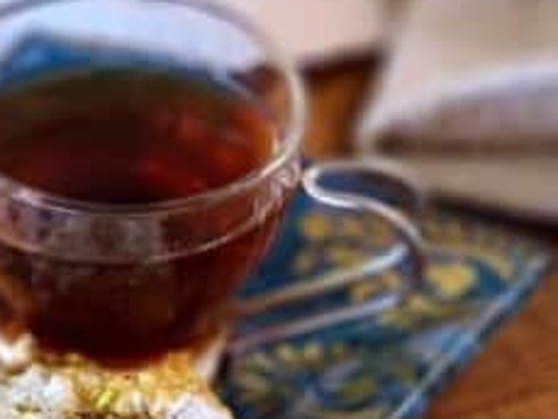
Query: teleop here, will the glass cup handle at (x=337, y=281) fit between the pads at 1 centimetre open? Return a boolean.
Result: false
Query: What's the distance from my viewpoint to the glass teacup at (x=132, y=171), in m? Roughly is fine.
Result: Somewhere near 0.71 metres.
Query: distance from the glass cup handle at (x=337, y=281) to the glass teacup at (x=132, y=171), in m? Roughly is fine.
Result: Looks like 0.05 metres.
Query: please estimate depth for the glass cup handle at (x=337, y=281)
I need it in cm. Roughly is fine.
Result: 72 centimetres, roughly.
